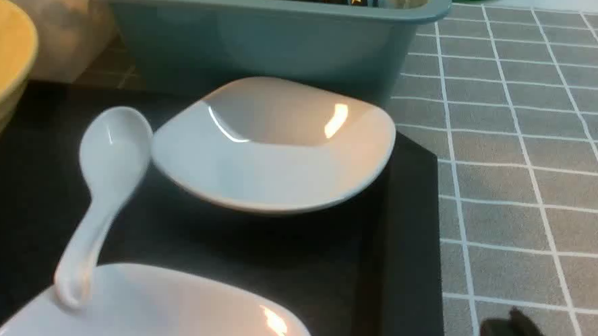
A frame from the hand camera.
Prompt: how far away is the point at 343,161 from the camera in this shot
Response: About 35.5 centimeters

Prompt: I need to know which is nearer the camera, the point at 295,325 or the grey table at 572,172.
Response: The point at 295,325

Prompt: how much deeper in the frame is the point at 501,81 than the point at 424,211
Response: About 17.6 centimeters

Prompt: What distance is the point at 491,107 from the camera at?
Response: About 43.3 centimeters

